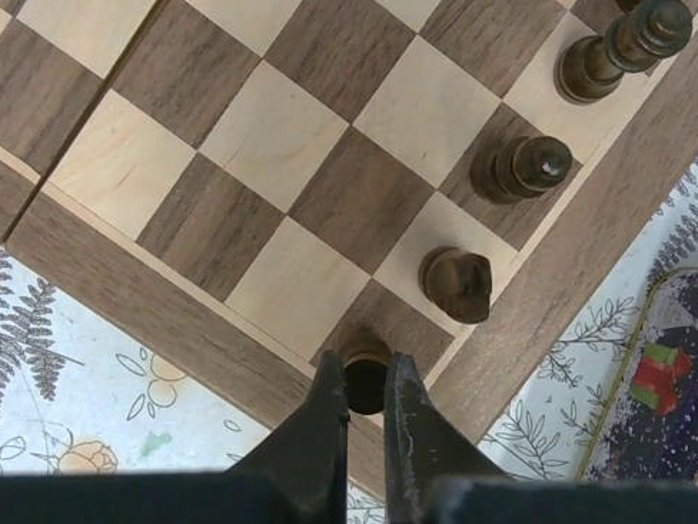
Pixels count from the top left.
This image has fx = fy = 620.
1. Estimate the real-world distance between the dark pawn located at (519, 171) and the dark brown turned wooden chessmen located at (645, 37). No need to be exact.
Looks like 4 cm.
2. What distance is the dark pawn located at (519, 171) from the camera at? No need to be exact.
It's roughly 14 cm from the lens.
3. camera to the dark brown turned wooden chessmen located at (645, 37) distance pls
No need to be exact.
Depth: 13 cm.
